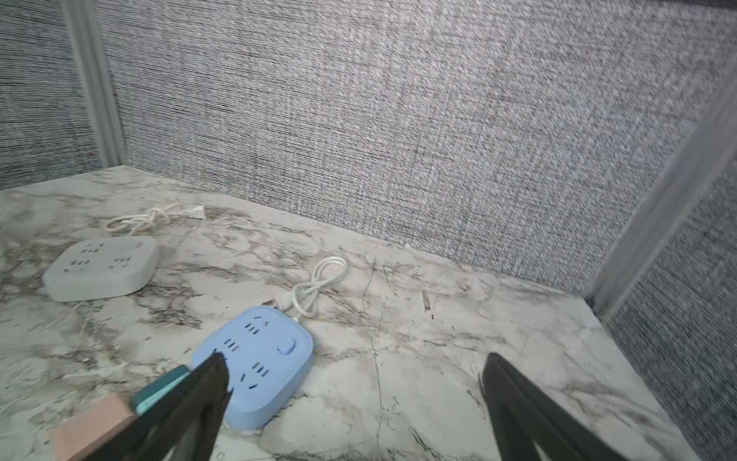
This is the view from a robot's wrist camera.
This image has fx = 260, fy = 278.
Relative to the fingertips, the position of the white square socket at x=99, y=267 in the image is higher.
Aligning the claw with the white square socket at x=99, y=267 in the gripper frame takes 32.1 centimetres to the left and 10.8 centimetres down.
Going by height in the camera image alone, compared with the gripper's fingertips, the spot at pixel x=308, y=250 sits higher.
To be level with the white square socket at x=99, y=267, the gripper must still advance 20.7 centimetres.
